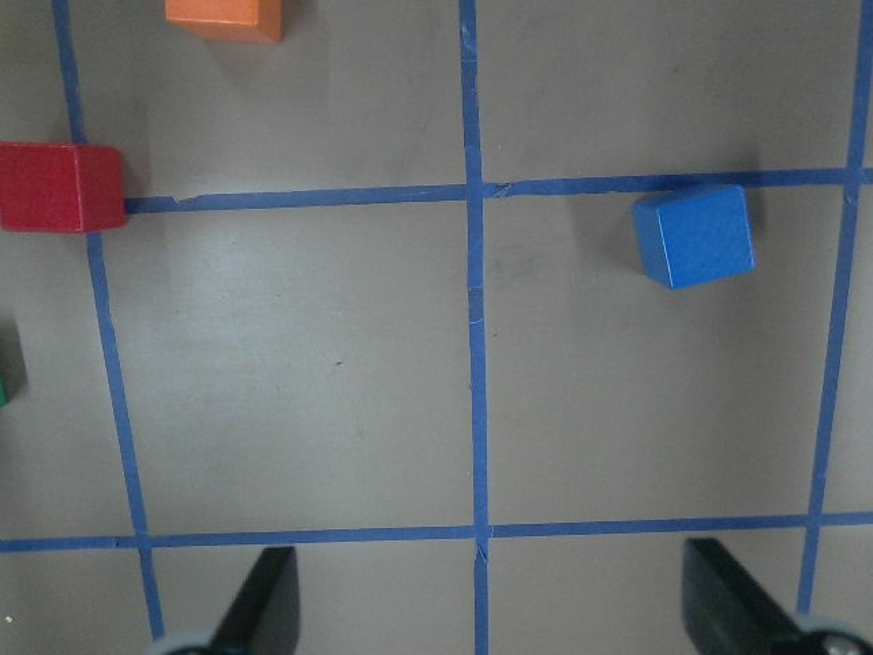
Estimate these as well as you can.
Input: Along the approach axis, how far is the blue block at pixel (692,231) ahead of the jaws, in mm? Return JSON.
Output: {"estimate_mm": 203}
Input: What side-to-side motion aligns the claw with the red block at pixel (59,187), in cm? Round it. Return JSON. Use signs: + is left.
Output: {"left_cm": 22}
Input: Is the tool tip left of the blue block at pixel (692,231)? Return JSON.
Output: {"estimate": true}
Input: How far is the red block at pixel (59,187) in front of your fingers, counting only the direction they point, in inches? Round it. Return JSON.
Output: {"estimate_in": 8}
